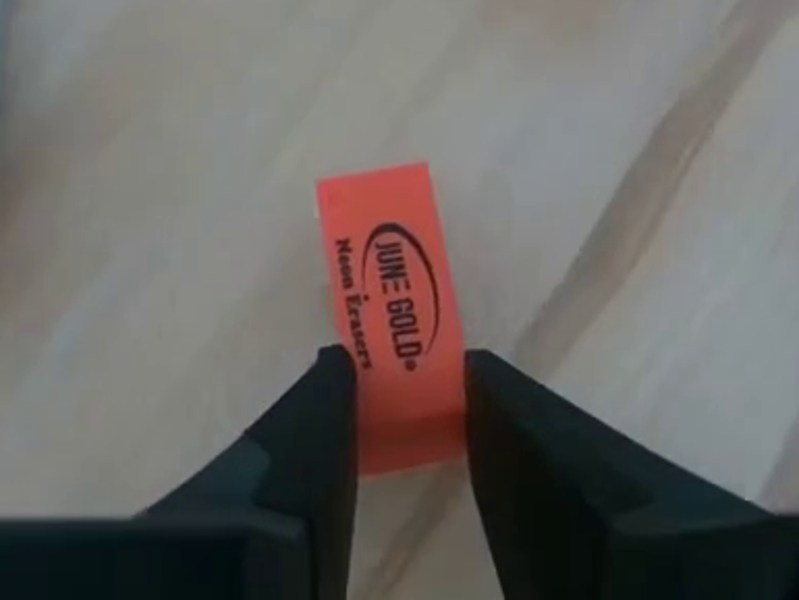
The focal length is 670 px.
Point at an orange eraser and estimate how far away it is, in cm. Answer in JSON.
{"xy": [395, 300], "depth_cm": 10.8}
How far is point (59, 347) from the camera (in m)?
0.130
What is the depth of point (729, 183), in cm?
13.7
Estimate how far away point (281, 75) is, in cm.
14.9
